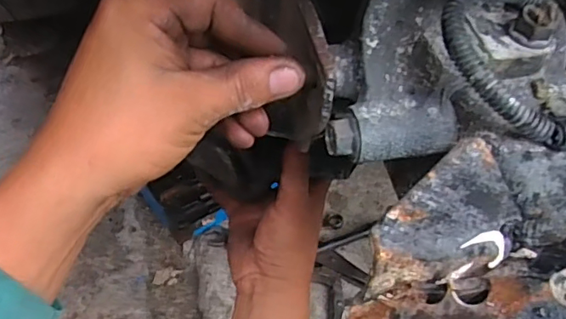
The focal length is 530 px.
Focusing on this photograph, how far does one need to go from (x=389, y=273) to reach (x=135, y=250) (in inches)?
24.84

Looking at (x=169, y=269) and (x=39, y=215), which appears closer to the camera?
(x=39, y=215)

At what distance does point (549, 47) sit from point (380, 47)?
79mm

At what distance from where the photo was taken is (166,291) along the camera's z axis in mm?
747

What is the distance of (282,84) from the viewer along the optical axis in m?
0.27

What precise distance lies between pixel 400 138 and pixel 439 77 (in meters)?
0.03

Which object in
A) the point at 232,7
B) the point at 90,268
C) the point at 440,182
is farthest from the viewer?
the point at 90,268

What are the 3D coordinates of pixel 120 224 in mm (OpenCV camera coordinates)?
(-246, 100, 802)

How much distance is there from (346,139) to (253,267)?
7.46 inches

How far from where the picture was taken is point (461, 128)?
25.8 cm

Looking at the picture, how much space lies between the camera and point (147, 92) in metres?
0.24

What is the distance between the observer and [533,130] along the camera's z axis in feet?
0.74

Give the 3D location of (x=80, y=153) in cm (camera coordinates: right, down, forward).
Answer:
(-9.0, -0.2, 23.7)

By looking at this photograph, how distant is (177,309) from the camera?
732mm

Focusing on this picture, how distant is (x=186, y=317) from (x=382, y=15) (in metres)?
0.57

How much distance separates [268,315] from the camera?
1.258 feet

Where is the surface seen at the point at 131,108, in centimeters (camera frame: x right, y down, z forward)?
(-6.7, -2.2, 23.9)

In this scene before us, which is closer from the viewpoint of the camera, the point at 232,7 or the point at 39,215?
the point at 39,215

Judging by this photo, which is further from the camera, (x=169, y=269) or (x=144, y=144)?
(x=169, y=269)

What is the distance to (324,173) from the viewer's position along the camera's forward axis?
0.41 meters

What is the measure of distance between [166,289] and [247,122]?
53.0 centimetres

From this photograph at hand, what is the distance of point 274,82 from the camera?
0.871 feet

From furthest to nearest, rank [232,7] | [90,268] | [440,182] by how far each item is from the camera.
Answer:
[90,268] > [232,7] > [440,182]
